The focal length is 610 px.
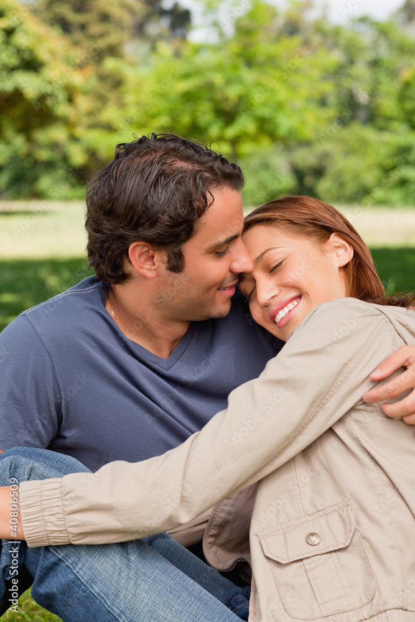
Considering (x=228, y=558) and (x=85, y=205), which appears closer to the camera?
(x=228, y=558)

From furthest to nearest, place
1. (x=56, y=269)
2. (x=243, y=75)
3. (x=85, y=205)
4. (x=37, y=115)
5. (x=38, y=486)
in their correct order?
1. (x=37, y=115)
2. (x=243, y=75)
3. (x=56, y=269)
4. (x=85, y=205)
5. (x=38, y=486)

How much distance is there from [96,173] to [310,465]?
1.56 m

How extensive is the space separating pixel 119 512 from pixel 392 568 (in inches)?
29.1

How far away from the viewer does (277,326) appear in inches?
96.7

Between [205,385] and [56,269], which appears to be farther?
[56,269]

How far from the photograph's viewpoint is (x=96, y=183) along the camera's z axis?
2564 mm

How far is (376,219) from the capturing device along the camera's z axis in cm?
2167

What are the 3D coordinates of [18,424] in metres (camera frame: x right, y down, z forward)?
(-0.67, 0.40, 2.18)

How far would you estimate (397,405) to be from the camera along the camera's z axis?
173 cm

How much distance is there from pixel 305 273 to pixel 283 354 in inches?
23.9

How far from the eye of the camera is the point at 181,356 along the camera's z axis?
8.23 feet

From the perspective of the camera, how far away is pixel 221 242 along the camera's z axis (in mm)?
2404

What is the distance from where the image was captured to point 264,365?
8.86ft

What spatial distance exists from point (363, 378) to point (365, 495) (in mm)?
328

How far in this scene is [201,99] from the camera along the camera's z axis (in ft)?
62.6

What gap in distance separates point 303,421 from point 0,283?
878 centimetres

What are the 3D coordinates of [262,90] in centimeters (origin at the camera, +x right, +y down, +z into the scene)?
(159, -641, 1784)

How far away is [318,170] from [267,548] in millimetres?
35286

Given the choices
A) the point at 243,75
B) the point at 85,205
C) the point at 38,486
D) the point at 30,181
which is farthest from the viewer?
the point at 30,181

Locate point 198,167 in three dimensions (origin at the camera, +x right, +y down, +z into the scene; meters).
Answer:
(-0.04, -0.58, 2.47)

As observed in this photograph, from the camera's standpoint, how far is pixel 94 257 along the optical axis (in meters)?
2.61
